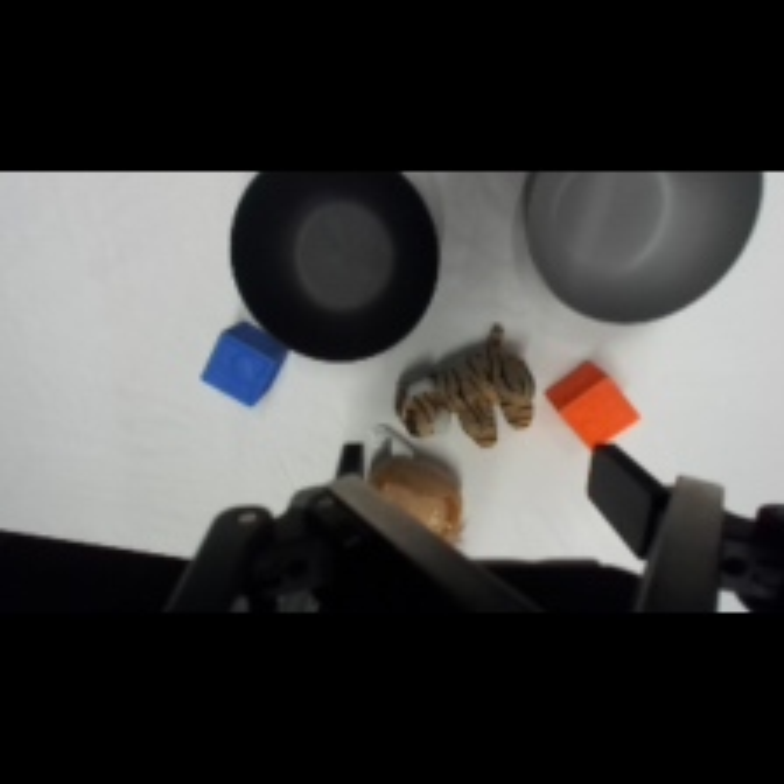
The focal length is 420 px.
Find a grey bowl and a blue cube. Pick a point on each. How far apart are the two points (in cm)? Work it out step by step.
Grey bowl: at (642, 239), depth ≈ 39.2 cm
Blue cube: at (243, 365), depth ≈ 39.8 cm
Offset across the image ≈ 38.9 cm
Depth offset = 39.8 - 39.2 = 0.6 cm
Total distance = √(offset across the image² + depth offset²) = √(38.9² + 0.6²) = 38.9 cm
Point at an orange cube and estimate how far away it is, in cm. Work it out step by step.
Location: (593, 404)
Opposite edges: (569, 376), (615, 433)
Apparent size = √((615 - 569)² + (433 - 376)²) = 73 px
Actual size ≈ 6.9 cm
Distance from the camera = focal length × actual size / apparent size = 420 × 6.9 / 73 = 39.7 cm
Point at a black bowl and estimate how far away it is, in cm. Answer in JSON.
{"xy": [334, 260], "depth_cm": 41.0}
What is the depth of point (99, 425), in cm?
48.0
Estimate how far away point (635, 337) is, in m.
0.424
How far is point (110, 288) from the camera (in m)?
0.428
